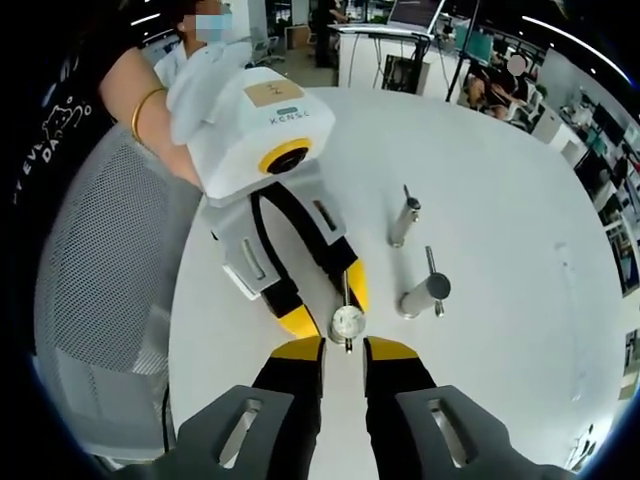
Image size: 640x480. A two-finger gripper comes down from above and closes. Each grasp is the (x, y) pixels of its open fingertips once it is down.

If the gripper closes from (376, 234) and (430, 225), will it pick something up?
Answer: Yes

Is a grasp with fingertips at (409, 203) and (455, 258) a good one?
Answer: No

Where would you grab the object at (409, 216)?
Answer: [[378, 233], [423, 214]]

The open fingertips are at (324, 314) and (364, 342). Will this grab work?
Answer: Yes

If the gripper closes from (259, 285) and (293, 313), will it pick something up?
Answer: No

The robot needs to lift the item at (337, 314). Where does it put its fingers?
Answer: [[317, 316], [368, 344]]

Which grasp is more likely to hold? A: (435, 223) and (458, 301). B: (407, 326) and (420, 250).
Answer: B

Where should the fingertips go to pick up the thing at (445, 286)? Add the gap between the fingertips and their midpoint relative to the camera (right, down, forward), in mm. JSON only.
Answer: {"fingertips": [[384, 295], [452, 290]], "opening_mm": 59, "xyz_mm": [68, 39, 152]}

